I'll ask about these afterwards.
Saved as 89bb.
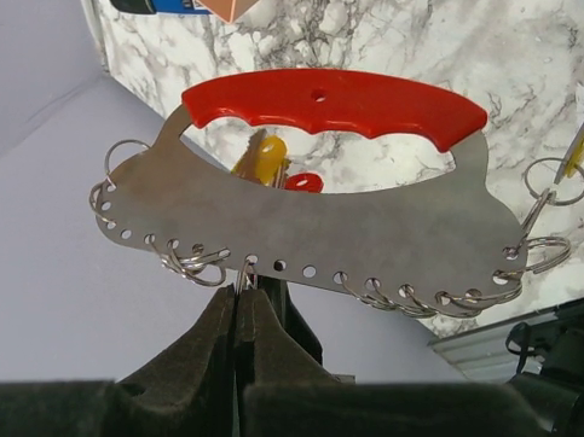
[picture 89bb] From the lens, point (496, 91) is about 39.7 centimeters away.
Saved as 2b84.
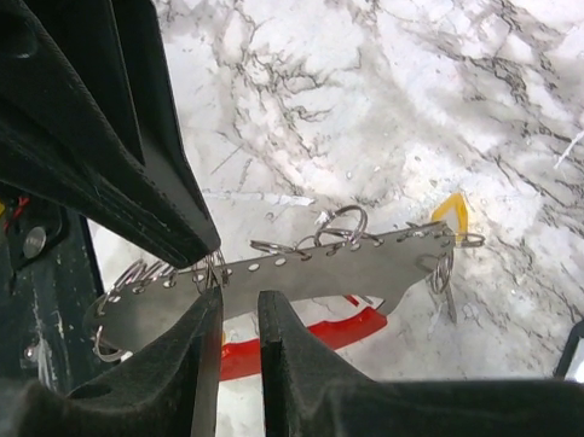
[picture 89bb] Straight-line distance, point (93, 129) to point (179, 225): 73.7 centimeters.
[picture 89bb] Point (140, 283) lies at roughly 73.3 centimeters from the camera.
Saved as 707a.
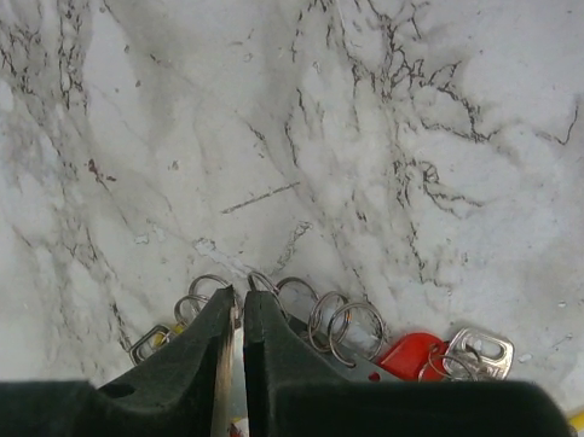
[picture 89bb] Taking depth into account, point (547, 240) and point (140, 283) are 55.6 centimeters apart.
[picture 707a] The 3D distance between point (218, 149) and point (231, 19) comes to 5.0 centimeters.
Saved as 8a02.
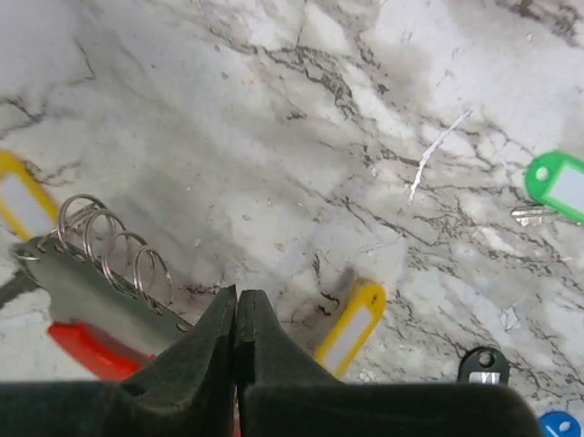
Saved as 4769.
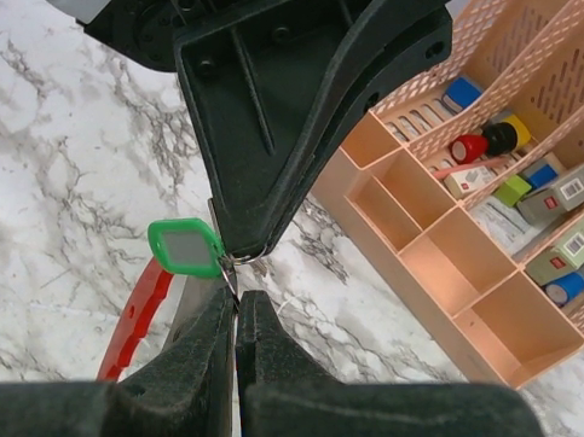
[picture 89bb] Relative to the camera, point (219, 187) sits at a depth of 16.4 centimeters.
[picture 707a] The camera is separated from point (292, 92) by 18.4 centimeters.
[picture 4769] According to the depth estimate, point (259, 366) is 8.4 centimeters from the camera.
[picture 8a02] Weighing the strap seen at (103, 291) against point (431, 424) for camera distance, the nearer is point (431, 424).
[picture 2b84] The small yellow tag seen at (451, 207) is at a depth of 26.0 centimeters.
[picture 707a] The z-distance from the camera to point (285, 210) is 18.6 centimeters.
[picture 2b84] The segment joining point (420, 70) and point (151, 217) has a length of 23.2 centimeters.
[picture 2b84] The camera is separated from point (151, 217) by 12.2 centimeters.
